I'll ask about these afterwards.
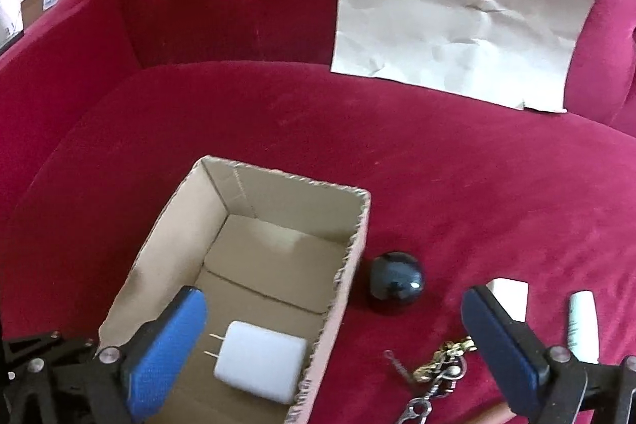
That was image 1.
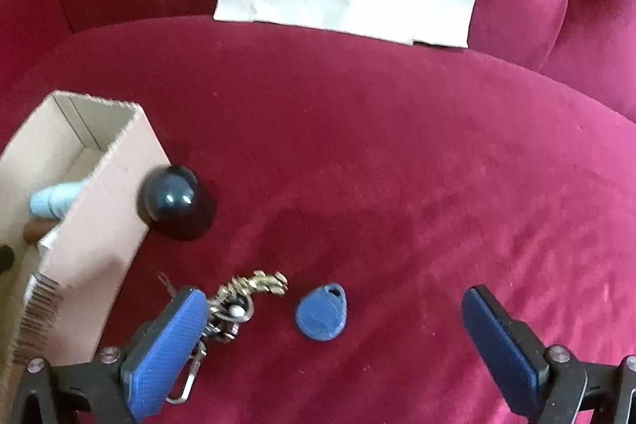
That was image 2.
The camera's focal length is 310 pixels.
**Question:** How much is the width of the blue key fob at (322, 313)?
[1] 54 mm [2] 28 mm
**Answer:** [2] 28 mm

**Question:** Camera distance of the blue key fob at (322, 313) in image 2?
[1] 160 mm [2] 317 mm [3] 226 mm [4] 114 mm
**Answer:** [1] 160 mm

